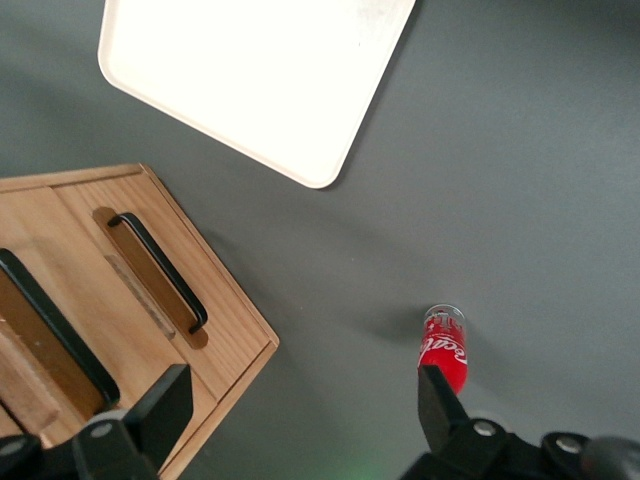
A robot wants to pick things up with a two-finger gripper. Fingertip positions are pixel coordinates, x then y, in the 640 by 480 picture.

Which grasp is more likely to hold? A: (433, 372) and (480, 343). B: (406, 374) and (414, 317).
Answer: A

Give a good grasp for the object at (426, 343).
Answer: [[418, 344], [471, 377]]

